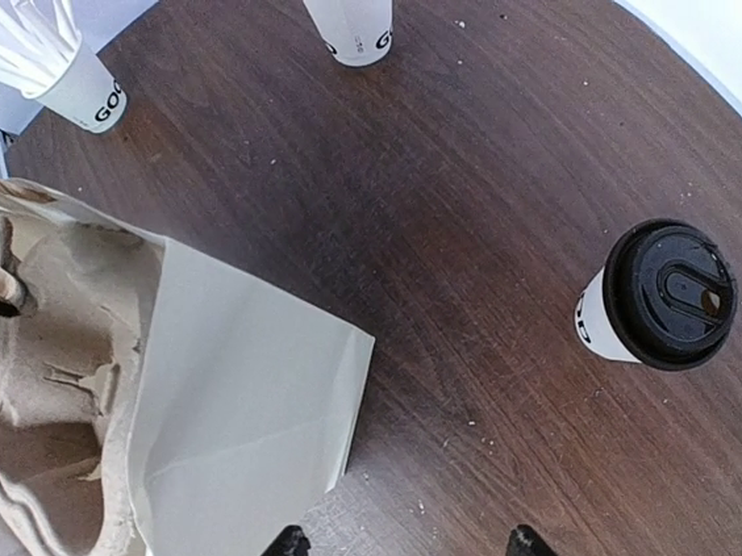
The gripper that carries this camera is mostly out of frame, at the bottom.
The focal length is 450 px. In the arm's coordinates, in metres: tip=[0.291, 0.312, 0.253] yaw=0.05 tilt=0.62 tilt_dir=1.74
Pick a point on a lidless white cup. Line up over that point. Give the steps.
Lidless white cup: pixel (354, 26)
Going straight down, the gripper lands at: (433, 448)
Error right in the image ~ -0.050 m
Error up in the image ~ 0.340 m
Image right, in the arm's axes = (cos(yaw), sin(yaw)) = (cos(0.05), sin(0.05)) = (0.999, 0.050)
Image up, in the arm's axes = (-sin(yaw), cos(yaw)) = (-0.050, 0.999)
Move = error right * image right + error up * image up = -0.050 * (0.999, 0.050) + 0.340 * (-0.050, 0.999) = (-0.067, 0.337) m
Target = tip + move = (0.291, 0.312) + (-0.067, 0.337) = (0.224, 0.649) m
Length of the move = sqrt((-0.067)**2 + 0.337**2) = 0.344 m
Lined up before moving (within 0.02 m)? 0.344 >= 0.02, so no
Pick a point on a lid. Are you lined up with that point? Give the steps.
Lid: pixel (670, 283)
Going straight down, the gripper lands at: (433, 448)
Error right in the image ~ 0.138 m
Error up in the image ~ 0.091 m
Image right, in the arm's axes = (cos(yaw), sin(yaw)) = (cos(0.05), sin(0.05)) = (0.999, 0.050)
Image up, in the arm's axes = (-sin(yaw), cos(yaw)) = (-0.050, 0.999)
Move = error right * image right + error up * image up = 0.138 * (0.999, 0.050) + 0.091 * (-0.050, 0.999) = (0.133, 0.098) m
Target = tip + move = (0.291, 0.312) + (0.133, 0.098) = (0.424, 0.410) m
Length of the move = sqrt(0.133**2 + 0.098**2) = 0.165 m
Lined up (within 0.02 m)? 0.165 >= 0.02, so no
